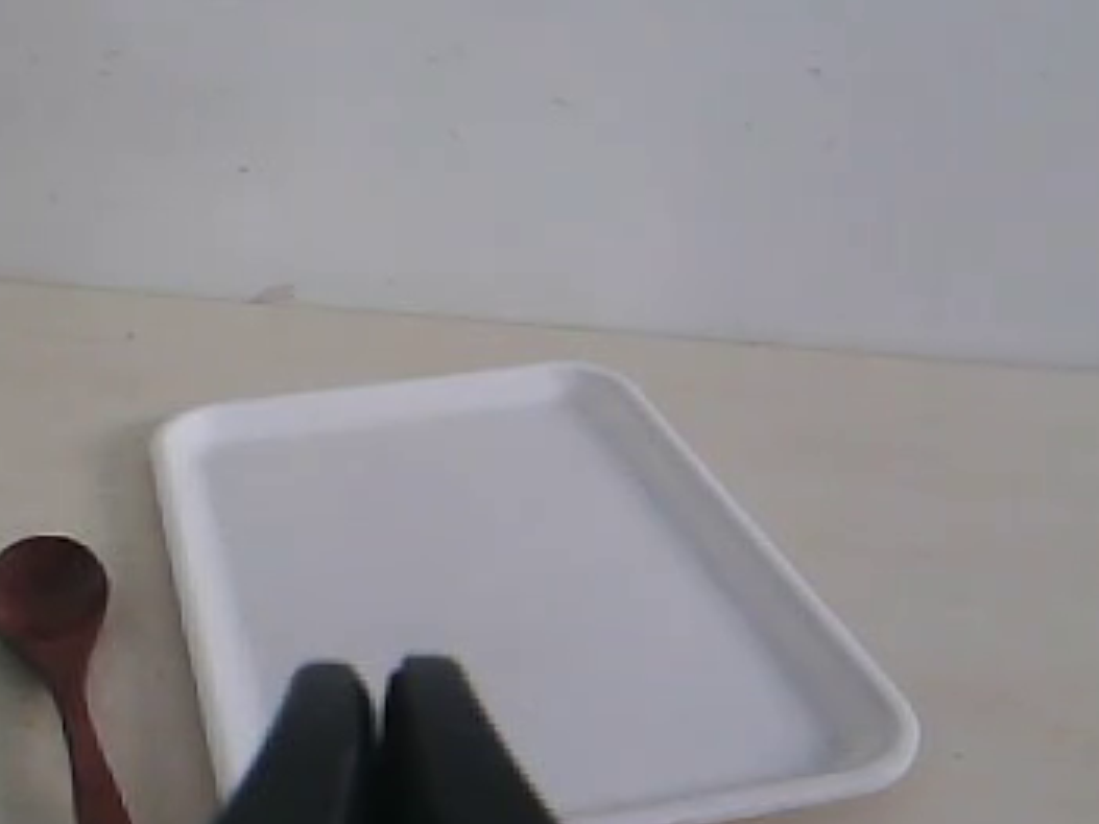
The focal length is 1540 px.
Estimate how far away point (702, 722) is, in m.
0.461
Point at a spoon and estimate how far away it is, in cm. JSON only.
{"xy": [42, 587], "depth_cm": 50.4}
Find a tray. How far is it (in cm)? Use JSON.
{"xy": [524, 524], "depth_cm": 55.9}
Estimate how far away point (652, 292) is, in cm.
69.8
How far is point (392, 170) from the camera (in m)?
0.697
